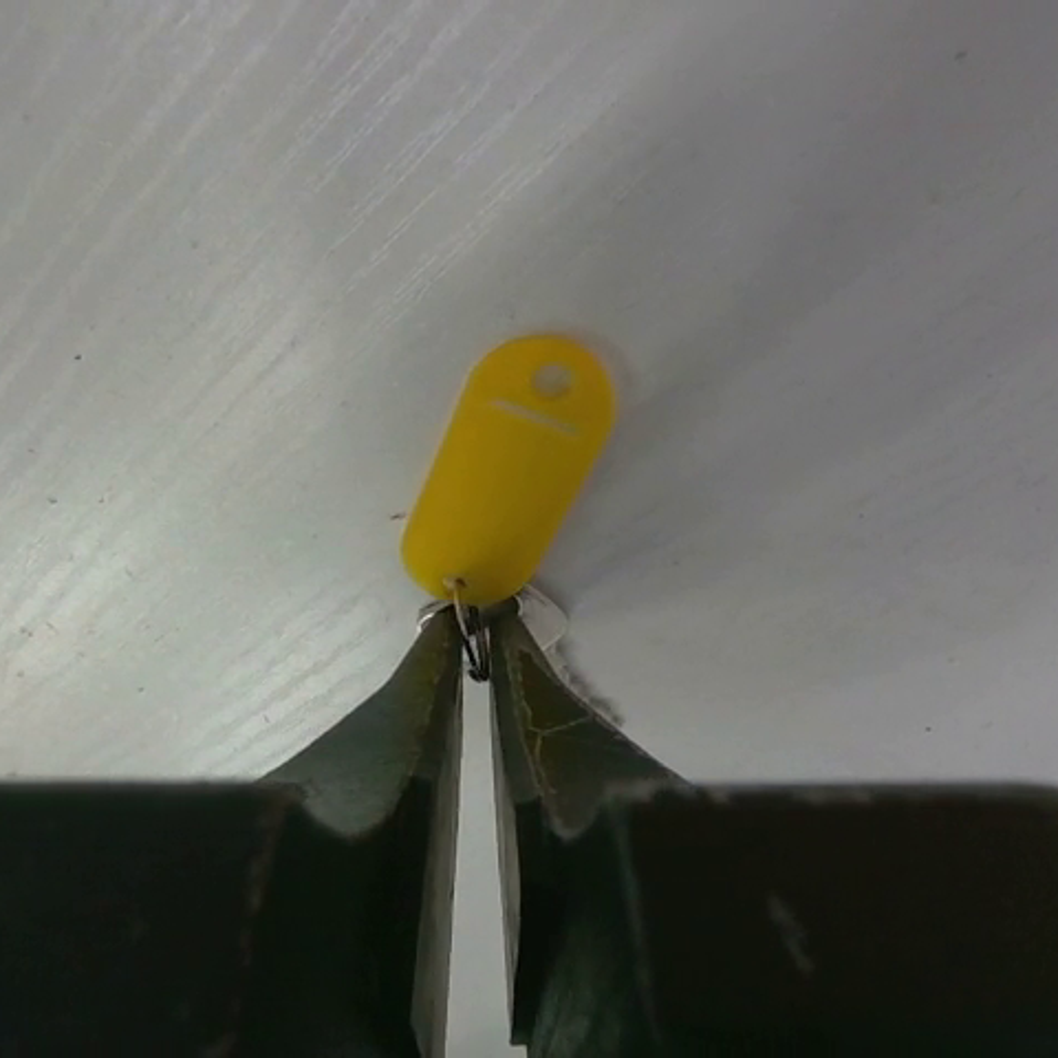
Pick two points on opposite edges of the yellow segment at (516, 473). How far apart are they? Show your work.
Physical span ≈ 2.2 cm
Opposite edges: (442, 441), (571, 498)
Span in the image = √((571 - 442)² + (498 - 441)²) = 141 px
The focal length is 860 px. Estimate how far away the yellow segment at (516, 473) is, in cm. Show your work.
Depth = focal length × physical span / span in the image = 860 × 2.2 / 141 = 13.4 cm
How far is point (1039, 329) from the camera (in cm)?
12.0
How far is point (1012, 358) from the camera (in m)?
0.12
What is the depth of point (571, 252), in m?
0.11
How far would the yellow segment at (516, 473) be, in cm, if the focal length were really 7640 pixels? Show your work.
Depth = focal length × physical span / span in the image = 7640 × 2.2 / 141 = 119.2 cm
